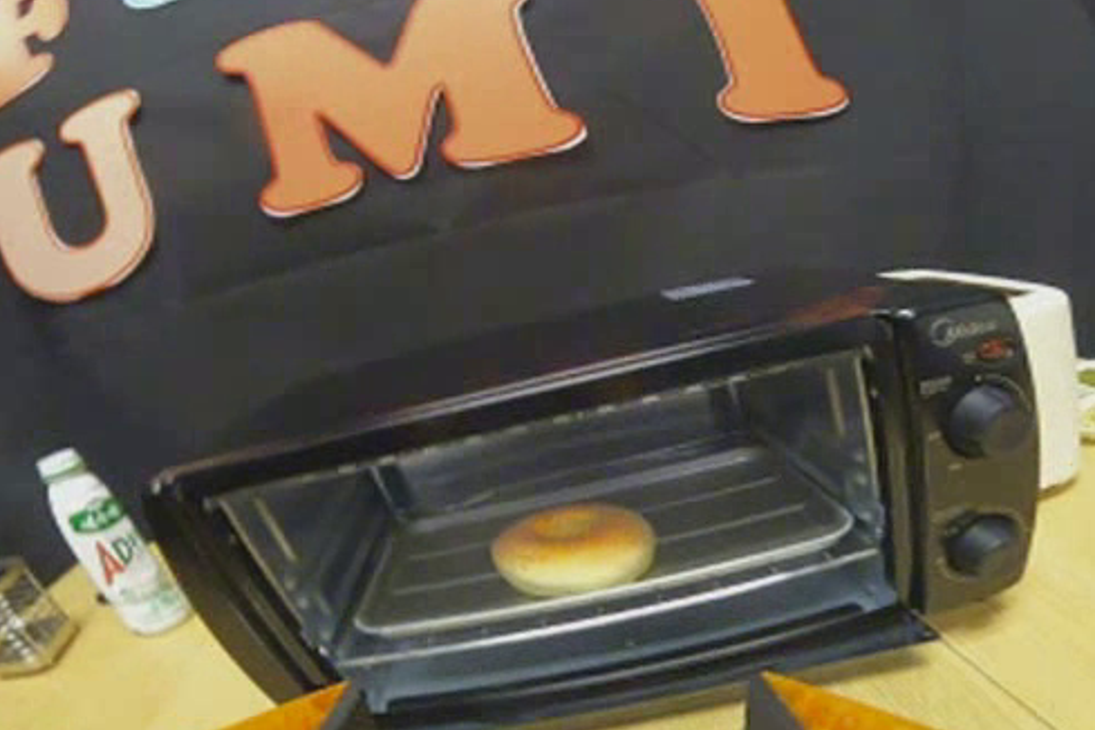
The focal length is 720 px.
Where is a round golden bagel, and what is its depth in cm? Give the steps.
Position in the image: (574, 547)
Edge pixels: (493, 566), (655, 533)
Apparent size = sqrt((655 - 493)**2 + (566 - 533)**2) = 165 px
Actual size ~ 7.8 cm
Depth = focal length * actual size / apparent size = 720 * 7.8 / 165 = 34.0 cm
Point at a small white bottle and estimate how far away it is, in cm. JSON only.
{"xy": [113, 536], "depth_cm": 49.1}
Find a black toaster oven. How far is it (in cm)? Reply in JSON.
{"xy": [650, 493], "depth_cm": 41.4}
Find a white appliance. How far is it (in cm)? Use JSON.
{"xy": [1053, 366], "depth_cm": 37.1}
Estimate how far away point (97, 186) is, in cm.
76.3
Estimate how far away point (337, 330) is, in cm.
83.3
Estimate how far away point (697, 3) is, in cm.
71.2
